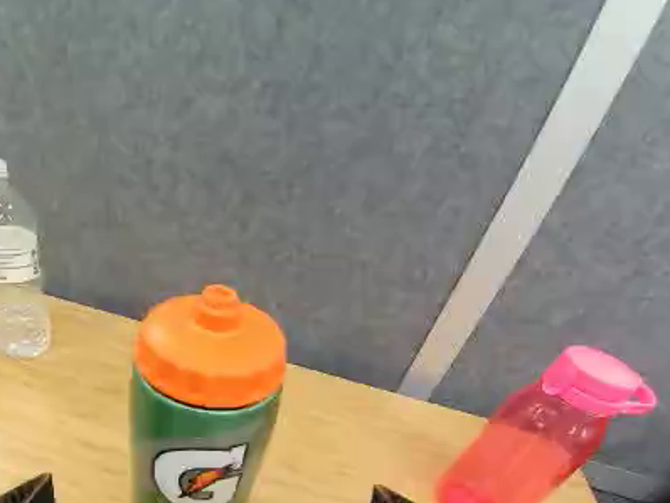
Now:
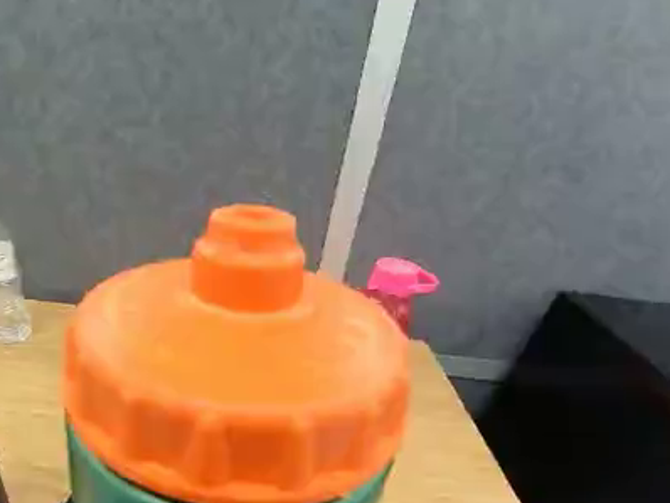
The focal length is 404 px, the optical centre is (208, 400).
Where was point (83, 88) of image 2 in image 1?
[161, 34]
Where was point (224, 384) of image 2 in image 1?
moved
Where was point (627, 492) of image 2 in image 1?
out of view
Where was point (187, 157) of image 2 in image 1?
[287, 146]
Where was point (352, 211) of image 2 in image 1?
[508, 252]
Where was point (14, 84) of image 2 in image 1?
[72, 22]
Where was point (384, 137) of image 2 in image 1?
[587, 154]
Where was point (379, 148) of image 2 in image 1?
[574, 170]
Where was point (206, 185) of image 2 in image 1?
[305, 188]
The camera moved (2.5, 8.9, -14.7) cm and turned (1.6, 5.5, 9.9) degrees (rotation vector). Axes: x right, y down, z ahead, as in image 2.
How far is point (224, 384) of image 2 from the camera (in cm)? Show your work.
Same point in image 1: it moved, so can't triangulate
Depth ≈ 5.8 cm
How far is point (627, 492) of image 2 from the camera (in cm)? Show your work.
Same point in image 1: out of view, so can't triangulate
Depth ≈ 45.5 cm
